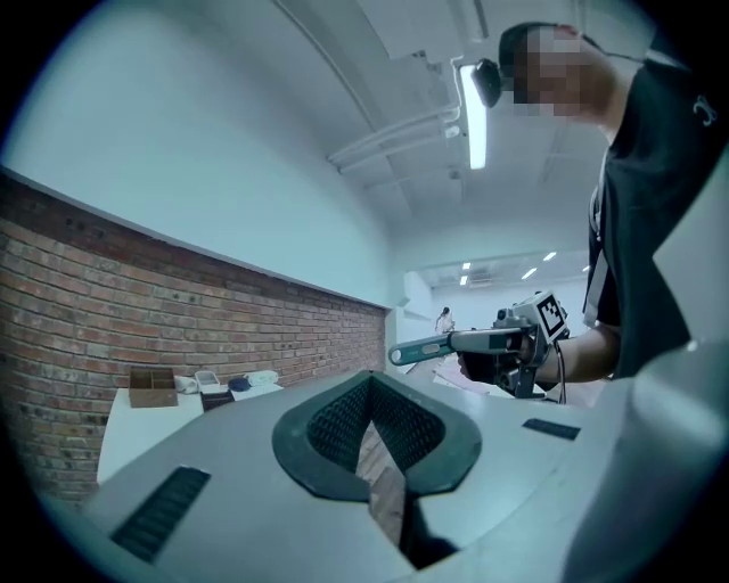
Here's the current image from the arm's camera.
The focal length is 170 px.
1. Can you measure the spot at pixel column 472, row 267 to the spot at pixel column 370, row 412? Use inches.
That's roughly 243.8 inches.
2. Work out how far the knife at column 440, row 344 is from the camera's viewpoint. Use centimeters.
About 22.6 centimeters from the camera.
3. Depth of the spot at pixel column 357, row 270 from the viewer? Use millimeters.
It's roughly 1875 millimeters from the lens.
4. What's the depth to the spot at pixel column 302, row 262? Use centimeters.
116.7 centimeters, roughly.
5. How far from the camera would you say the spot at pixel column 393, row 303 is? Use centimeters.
About 277.6 centimeters from the camera.
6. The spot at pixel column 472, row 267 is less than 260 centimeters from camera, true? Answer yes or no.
no
